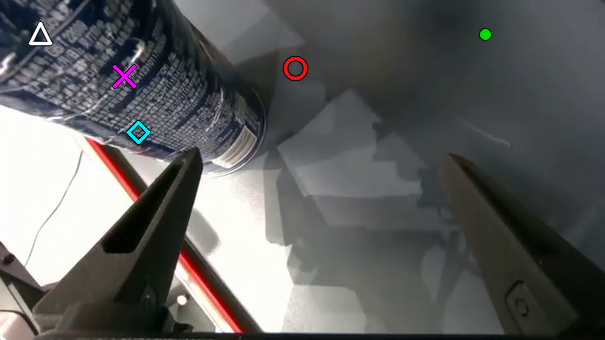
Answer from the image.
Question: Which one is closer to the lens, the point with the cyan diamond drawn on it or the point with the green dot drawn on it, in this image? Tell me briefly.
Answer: Looks like the point with the cyan diamond drawn on it.

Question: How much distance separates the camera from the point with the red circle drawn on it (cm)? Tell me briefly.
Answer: I'd say 20.7 centimeters.

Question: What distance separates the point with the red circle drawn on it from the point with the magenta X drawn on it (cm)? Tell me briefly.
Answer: I get 13.8 centimeters.

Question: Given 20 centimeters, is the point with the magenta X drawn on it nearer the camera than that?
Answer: yes

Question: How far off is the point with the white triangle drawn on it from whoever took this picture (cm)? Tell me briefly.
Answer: Roughly 6.4 centimeters.

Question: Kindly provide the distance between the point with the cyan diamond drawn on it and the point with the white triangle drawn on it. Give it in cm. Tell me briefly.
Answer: It's about 4.5 centimeters.

